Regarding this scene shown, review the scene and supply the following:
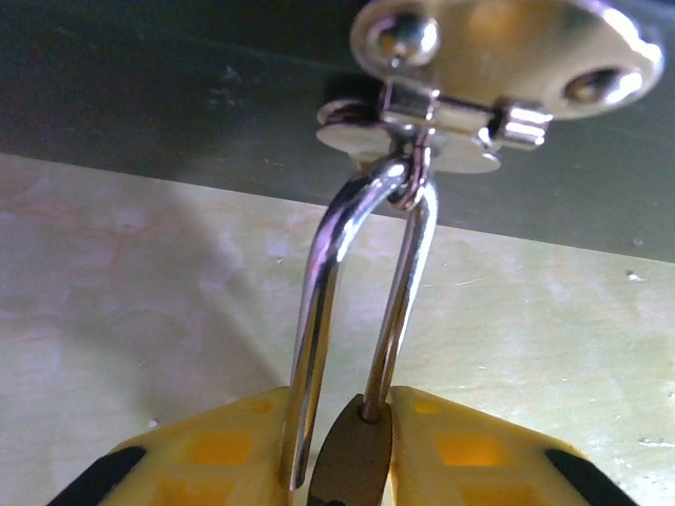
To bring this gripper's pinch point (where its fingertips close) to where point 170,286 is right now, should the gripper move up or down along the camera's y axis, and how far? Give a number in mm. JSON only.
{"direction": "up", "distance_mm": 22}

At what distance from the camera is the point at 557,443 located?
0.215 feet

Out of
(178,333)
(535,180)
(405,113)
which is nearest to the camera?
(405,113)

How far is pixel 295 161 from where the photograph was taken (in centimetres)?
8.1

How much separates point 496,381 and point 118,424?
0.095 m

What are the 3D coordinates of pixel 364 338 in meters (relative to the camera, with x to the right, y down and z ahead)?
(0.007, 0.022, 0.106)

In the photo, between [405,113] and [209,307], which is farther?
[209,307]

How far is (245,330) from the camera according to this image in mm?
101

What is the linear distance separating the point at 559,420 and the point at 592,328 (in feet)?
0.090

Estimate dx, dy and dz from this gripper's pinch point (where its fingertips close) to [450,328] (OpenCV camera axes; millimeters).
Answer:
(29, -10, 15)

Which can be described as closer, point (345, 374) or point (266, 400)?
point (266, 400)

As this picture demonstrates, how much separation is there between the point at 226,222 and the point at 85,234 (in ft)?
0.106

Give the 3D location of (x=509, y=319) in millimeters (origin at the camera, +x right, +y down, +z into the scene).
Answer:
(47, 18, 113)

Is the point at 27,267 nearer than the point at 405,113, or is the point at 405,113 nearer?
the point at 405,113

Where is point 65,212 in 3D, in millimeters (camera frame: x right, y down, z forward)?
(-64, -9, 96)

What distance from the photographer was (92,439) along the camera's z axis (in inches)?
3.68

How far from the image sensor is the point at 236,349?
0.100 metres

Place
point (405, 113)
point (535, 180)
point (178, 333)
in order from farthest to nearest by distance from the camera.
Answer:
point (178, 333) → point (535, 180) → point (405, 113)

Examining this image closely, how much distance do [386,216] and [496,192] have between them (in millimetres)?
31

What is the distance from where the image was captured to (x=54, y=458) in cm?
9.2

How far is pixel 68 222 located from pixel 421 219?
8.2cm

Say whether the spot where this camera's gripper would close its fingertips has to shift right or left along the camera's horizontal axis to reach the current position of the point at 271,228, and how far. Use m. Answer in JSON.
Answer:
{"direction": "left", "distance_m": 0.018}

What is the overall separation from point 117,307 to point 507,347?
0.100m

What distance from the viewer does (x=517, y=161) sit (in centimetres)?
7.1

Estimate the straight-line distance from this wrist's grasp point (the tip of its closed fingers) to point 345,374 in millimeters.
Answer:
9

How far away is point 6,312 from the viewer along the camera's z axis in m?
0.093

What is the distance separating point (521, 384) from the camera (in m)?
0.112
